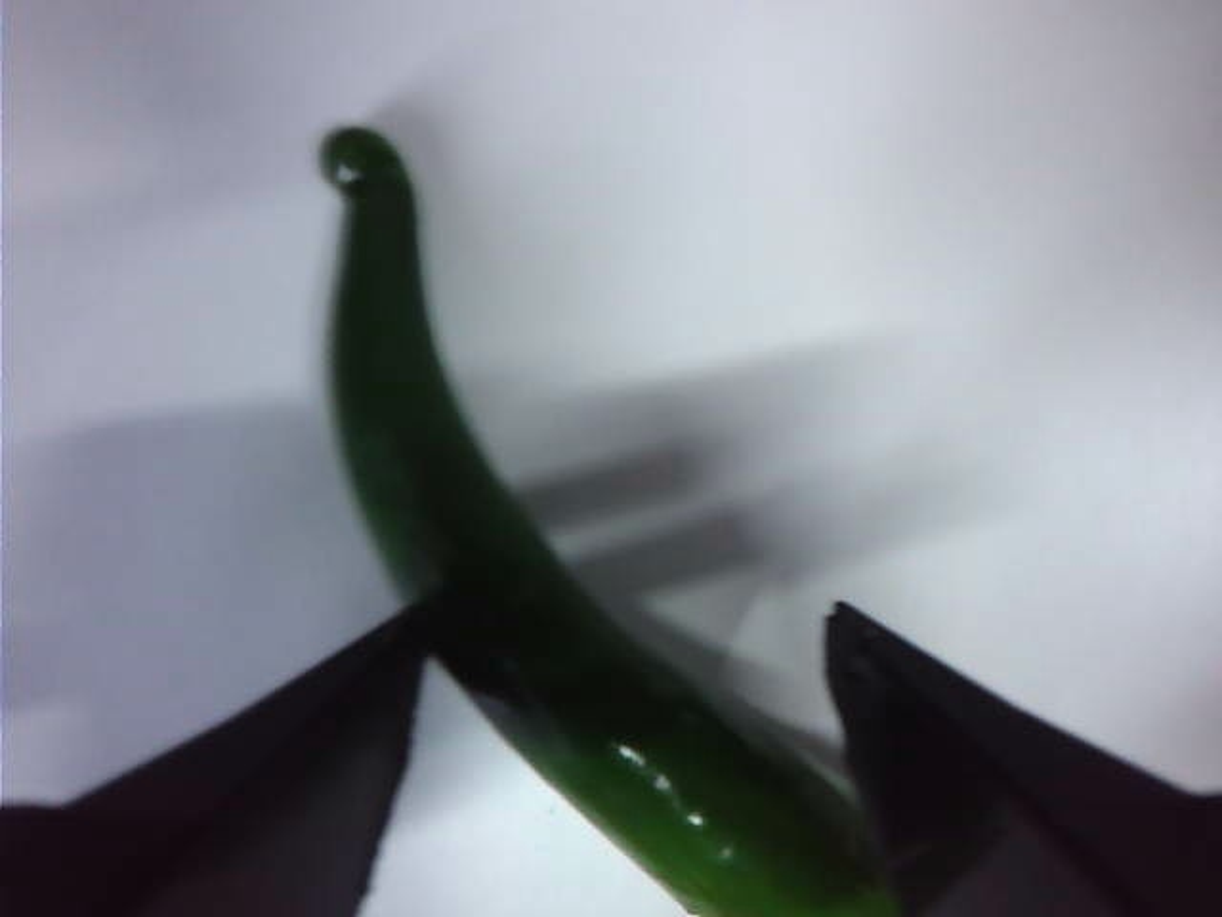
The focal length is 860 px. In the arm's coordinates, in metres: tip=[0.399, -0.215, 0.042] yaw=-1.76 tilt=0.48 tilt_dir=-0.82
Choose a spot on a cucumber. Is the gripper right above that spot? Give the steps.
Cucumber: at (514, 593)
Going straight down, the gripper lands at: (625, 635)
Gap right in the picture ≈ -0.019 m
Gap up in the picture ≈ 0.009 m
Picture right, in the arm's axes = (cos(yaw), sin(yaw)) = (cos(-1.76), sin(-1.76)) = (-0.188, -0.982)
Picture up, in the arm's axes = (-sin(yaw), cos(yaw)) = (0.982, -0.188)
Move = gap right · picture right + gap up · picture up = -0.019 · (-0.188, -0.982) + 0.009 · (0.982, -0.188) = (0.012, 0.017) m
Goal = tip + move = (0.399, -0.215) + (0.012, 0.017) = (0.411, -0.198) m
Distance to move = √(0.012² + 0.017²) = 0.021 m
Lined up (within 0.02 m)? 0.021 ≥ 0.02, so no
